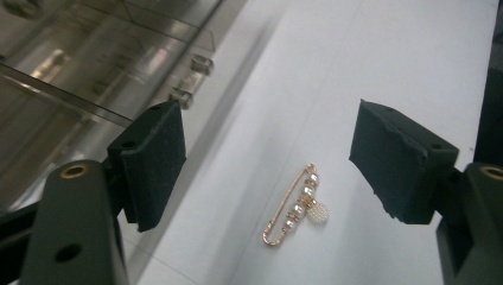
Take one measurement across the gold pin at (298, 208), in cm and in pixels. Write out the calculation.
Actual size ≈ 2.6 cm
Endpoints: (283, 200), (322, 223)
Size in pixels = √((322 - 283)² + (223 - 200)²) = 45 px
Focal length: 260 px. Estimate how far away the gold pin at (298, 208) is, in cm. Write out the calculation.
Depth = focal length · actual size / size in pixels = 260 · 2.6 / 45 = 15.0 cm
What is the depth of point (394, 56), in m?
0.207
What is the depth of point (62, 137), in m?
0.170
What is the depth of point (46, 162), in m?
0.167
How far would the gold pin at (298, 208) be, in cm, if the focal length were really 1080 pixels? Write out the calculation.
Depth = focal length · actual size / size in pixels = 1080 · 2.6 / 45 = 62.4 cm
